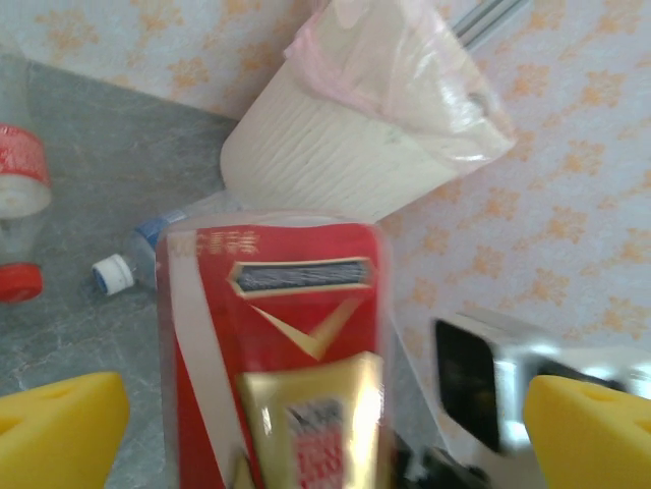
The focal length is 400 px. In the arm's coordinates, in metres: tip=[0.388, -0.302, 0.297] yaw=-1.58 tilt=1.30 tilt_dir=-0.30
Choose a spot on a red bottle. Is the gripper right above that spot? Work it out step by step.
Red bottle: at (275, 346)
Where the gripper would land: (325, 393)
Error right in the picture ≈ -0.016 m
Error up in the picture ≈ 0.006 m
Picture right, in the arm's axes = (cos(yaw), sin(yaw)) = (cos(-1.58), sin(-1.58)) = (-0.009, -1.000)
Picture up, in the arm's axes = (-sin(yaw), cos(yaw)) = (1.000, -0.009)
Move = error right × picture right + error up × picture up = -0.016 × (-0.009, -1.000) + 0.006 × (1.000, -0.009) = (0.006, 0.016) m
New position = tip + move = (0.388, -0.302) + (0.006, 0.016) = (0.394, -0.286) m
Length of the move = √(0.006² + 0.016²) = 0.017 m
Lined up (within 0.02 m)? 0.017 < 0.02, so yes
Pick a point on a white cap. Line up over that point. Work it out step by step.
White cap: at (112, 273)
Where the gripper would land: (325, 393)
Error right in the picture ≈ -0.008 m
Error up in the picture ≈ 0.169 m
Picture right, in the arm's axes = (cos(yaw), sin(yaw)) = (cos(-1.58), sin(-1.58)) = (-0.009, -1.000)
Picture up, in the arm's axes = (-sin(yaw), cos(yaw)) = (1.000, -0.009)
Move = error right × picture right + error up × picture up = -0.008 × (-0.009, -1.000) + 0.169 × (1.000, -0.009) = (0.169, 0.006) m
New position = tip + move = (0.388, -0.302) + (0.169, 0.006) = (0.557, -0.296) m
Length of the move = √(0.169² + 0.006²) = 0.169 m
Lined up to begin with (within 0.02 m)? 0.169 ≥ 0.02, so no
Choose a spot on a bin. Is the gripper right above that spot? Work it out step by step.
Bin: at (336, 143)
Where the gripper would land: (325, 393)
Error right in the picture ≈ 0.106 m
Error up in the picture ≈ 0.309 m
Picture right, in the arm's axes = (cos(yaw), sin(yaw)) = (cos(-1.58), sin(-1.58)) = (-0.009, -1.000)
Picture up, in the arm's axes = (-sin(yaw), cos(yaw)) = (1.000, -0.009)
Move = error right × picture right + error up × picture up = 0.106 × (-0.009, -1.000) + 0.309 × (1.000, -0.009) = (0.308, -0.109) m
New position = tip + move = (0.388, -0.302) + (0.308, -0.109) = (0.696, -0.411) m
Length of the move = √(0.308² + (-0.109)²) = 0.327 m
Lined up (within 0.02 m)? 0.327 ≥ 0.02, so no
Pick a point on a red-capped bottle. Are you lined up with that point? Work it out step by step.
Red-capped bottle: at (20, 183)
Where the gripper would land: (325, 393)
Error right in the picture ≈ -0.095 m
Error up in the picture ≈ 0.191 m
Picture right, in the arm's axes = (cos(yaw), sin(yaw)) = (cos(-1.58), sin(-1.58)) = (-0.009, -1.000)
Picture up, in the arm's axes = (-sin(yaw), cos(yaw)) = (1.000, -0.009)
Move = error right × picture right + error up × picture up = -0.095 × (-0.009, -1.000) + 0.191 × (1.000, -0.009) = (0.192, 0.093) m
New position = tip + move = (0.388, -0.302) + (0.192, 0.093) = (0.580, -0.209) m
Length of the move = √(0.192² + 0.093²) = 0.213 m
Lined up (within 0.02 m)? 0.213 ≥ 0.02, so no
